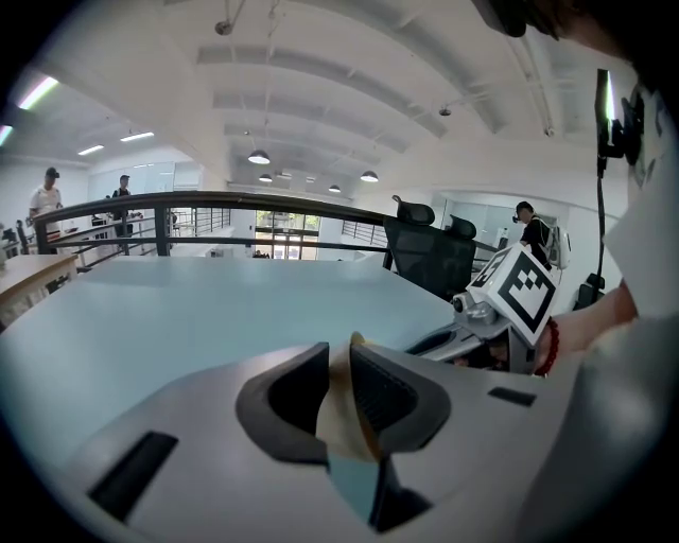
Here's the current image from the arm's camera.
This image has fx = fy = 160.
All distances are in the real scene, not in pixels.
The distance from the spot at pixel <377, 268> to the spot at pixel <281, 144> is 5.53m.
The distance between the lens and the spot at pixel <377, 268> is 0.71m.
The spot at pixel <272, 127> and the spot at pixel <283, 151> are 1.02m apart.
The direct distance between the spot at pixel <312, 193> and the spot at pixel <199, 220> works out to 4.75m.
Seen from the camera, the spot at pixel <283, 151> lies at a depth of 4.44m.
